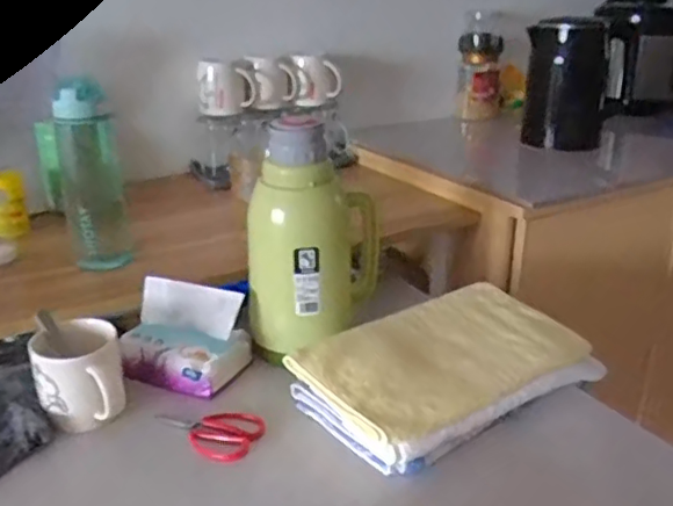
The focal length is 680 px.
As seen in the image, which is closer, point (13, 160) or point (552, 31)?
point (13, 160)

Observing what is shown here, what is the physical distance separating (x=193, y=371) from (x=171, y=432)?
7.1 centimetres

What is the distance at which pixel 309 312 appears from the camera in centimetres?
79.1

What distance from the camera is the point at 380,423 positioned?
629mm

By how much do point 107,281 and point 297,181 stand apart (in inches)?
13.11

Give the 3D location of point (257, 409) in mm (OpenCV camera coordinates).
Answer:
(-87, 171, 740)

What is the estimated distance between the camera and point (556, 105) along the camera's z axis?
4.171 ft

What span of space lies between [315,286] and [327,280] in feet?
0.095

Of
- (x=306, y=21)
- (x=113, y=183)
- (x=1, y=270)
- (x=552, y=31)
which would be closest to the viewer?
(x=113, y=183)

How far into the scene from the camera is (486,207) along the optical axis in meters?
1.059

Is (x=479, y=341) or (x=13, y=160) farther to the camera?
(x=13, y=160)

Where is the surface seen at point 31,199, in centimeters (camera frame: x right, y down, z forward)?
(-48.3, -8.6, 107.1)

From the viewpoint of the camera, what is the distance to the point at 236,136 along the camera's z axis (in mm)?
1222

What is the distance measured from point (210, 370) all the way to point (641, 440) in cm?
46.4

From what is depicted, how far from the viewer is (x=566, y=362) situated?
2.546ft

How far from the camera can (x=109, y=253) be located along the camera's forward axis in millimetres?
867

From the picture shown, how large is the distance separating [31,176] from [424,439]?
76.7 cm

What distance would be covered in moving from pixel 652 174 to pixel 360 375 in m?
1.135

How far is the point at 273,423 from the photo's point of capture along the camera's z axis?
0.720m

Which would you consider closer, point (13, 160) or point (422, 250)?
point (13, 160)

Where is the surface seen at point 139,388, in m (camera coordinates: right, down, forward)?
(-0.226, 0.155, 0.776)

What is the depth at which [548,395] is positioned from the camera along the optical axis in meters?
0.730

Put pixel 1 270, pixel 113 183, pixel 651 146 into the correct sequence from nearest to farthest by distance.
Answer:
pixel 113 183
pixel 1 270
pixel 651 146
